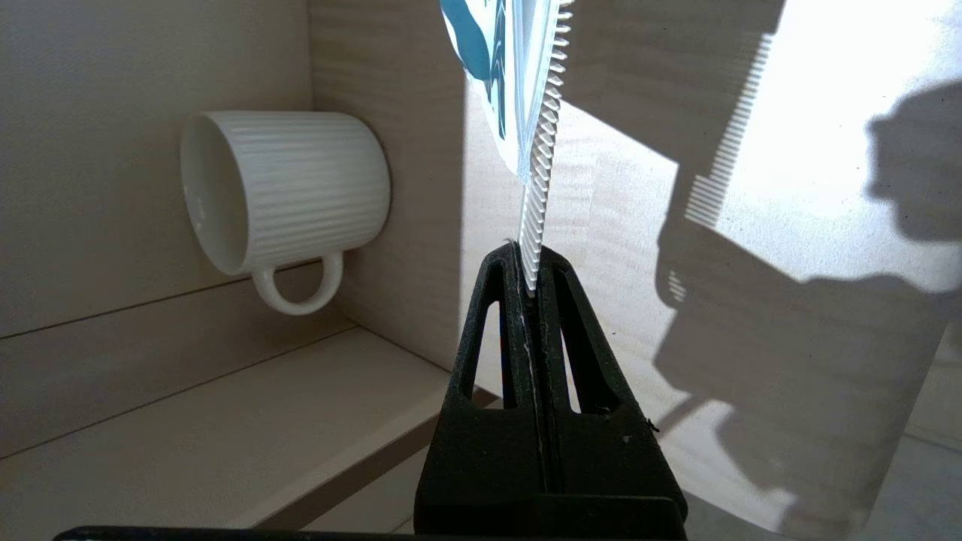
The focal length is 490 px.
Width-wise, the ribbed white mug at (282,167) comes in at 0.121 m.
Measured from the camera, the ribbed white mug at (282,167) is 0.262 m away.
